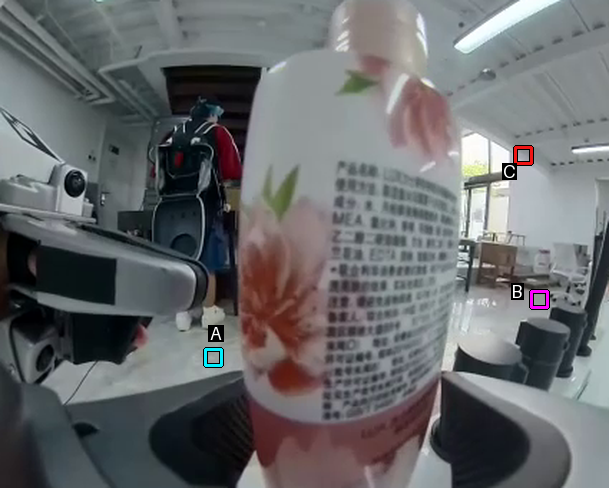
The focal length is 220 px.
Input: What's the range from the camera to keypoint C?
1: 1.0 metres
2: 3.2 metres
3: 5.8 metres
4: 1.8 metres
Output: 2: 3.2 metres
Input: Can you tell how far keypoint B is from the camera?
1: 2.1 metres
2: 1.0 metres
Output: 1: 2.1 metres
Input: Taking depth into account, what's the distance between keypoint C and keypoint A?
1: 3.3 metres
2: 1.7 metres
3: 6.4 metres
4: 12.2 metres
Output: 3: 6.4 metres
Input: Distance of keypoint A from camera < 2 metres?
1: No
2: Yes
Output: 2: Yes
